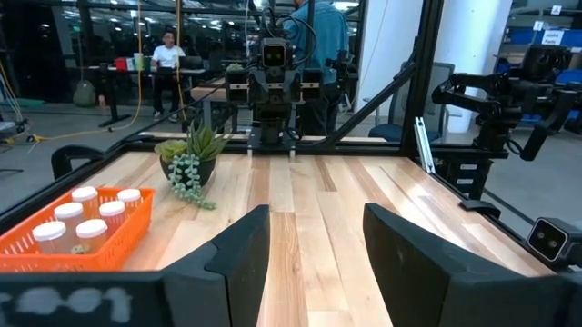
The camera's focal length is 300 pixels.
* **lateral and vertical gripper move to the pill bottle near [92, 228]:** left by 9.2in, down by 4.7in
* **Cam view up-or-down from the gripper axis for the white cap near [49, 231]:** down
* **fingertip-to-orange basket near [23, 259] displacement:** left by 10.5in, down by 4.8in, forward by 5.2in
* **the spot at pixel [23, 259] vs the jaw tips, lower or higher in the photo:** lower
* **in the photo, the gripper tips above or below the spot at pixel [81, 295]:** above
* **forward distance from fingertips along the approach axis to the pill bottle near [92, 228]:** 7.2in
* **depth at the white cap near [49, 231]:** 11.8in
